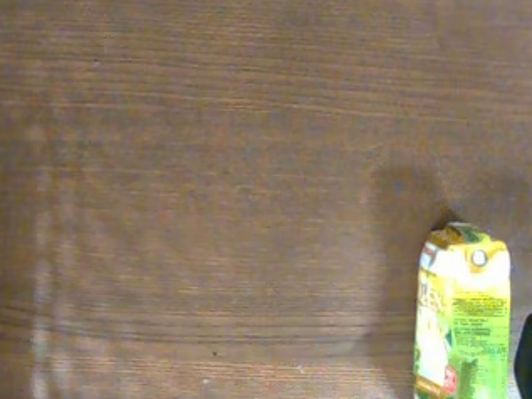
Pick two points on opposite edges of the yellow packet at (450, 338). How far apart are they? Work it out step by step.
Real size ≈ 6.1 cm
Edges: (415, 337), (507, 340)
Apparent size = √((507 - 415)² + (340 - 337)²) = 92 px
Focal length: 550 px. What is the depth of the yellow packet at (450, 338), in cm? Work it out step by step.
Distance = focal length · real size / apparent size = 550 · 6.1 / 92 = 36.5 cm
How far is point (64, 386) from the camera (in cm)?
38.2
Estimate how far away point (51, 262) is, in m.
0.38
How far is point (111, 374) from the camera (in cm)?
38.2
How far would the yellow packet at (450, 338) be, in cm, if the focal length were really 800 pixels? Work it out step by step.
Distance = focal length · real size / apparent size = 800 · 6.1 / 92 = 53.0 cm
